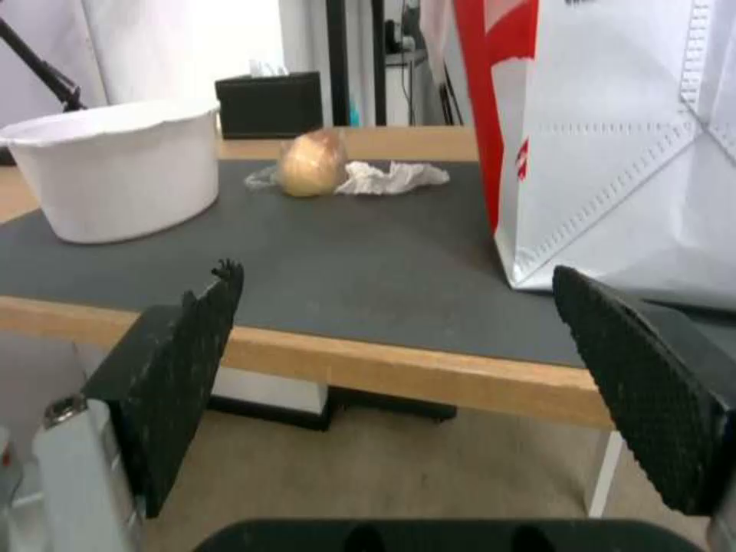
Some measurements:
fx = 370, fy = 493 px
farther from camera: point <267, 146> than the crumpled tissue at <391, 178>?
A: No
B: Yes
B
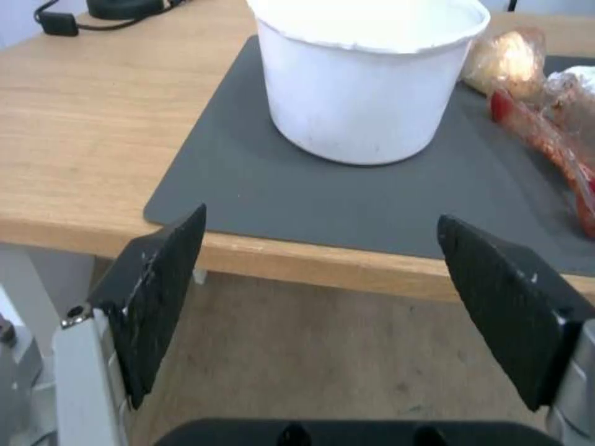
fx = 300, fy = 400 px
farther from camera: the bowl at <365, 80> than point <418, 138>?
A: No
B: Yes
A
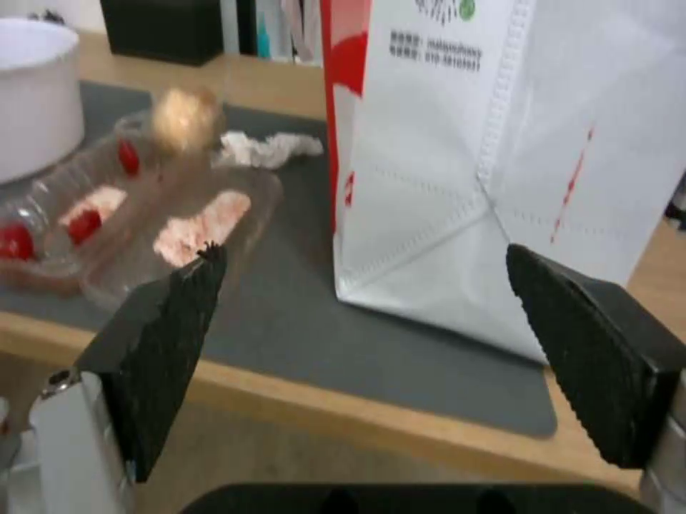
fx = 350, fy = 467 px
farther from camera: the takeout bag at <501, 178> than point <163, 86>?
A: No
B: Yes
A
